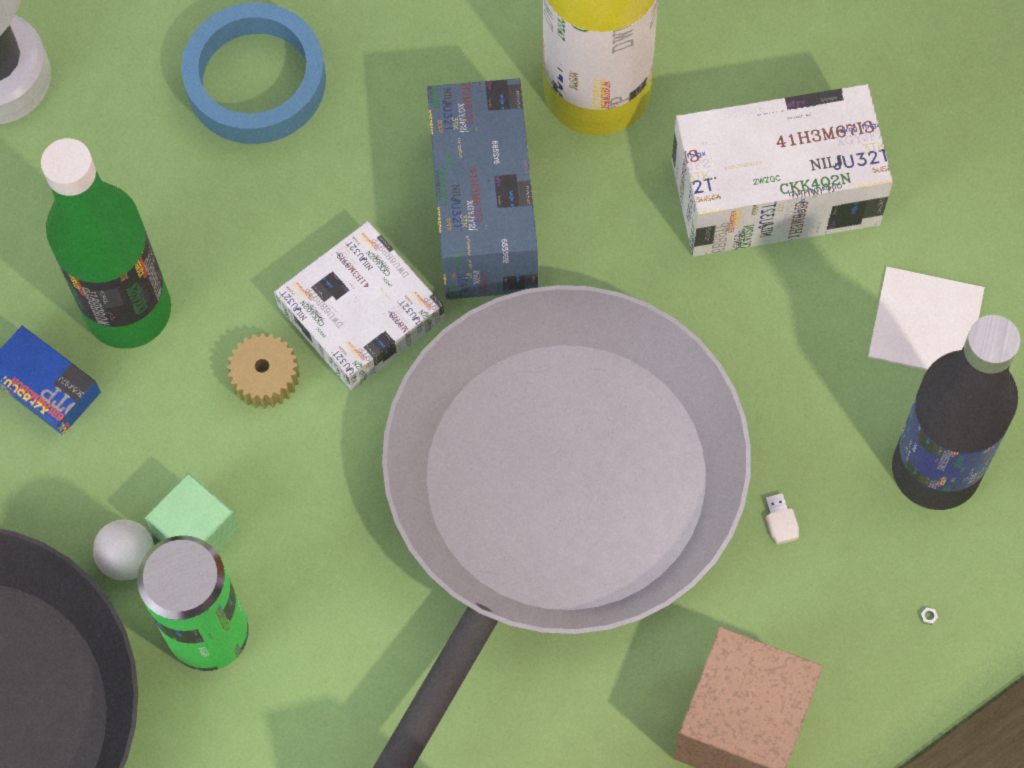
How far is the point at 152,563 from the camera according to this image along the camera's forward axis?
4.928 ft

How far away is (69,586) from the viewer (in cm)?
160.7

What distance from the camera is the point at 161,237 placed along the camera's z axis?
1725 millimetres

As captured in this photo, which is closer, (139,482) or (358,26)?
(139,482)

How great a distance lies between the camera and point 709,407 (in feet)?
5.42

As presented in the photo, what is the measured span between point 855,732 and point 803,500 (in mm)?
159

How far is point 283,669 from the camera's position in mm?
1615

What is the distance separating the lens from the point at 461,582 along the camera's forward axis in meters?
1.61

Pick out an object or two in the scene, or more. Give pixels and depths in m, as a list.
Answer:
- tile (922, 318): 1.692 m

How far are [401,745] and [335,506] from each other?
0.635 feet

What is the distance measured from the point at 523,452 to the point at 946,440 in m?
0.29

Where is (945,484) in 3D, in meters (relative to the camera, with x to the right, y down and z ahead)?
(0.279, 0.065, 1.597)

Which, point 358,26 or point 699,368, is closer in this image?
point 699,368

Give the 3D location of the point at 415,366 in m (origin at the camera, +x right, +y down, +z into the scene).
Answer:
(-0.064, -0.012, 1.640)

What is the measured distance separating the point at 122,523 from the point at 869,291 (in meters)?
0.53

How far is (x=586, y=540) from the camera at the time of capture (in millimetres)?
1638

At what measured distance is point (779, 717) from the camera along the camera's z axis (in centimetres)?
152.1

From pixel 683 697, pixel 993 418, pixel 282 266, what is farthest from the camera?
pixel 282 266
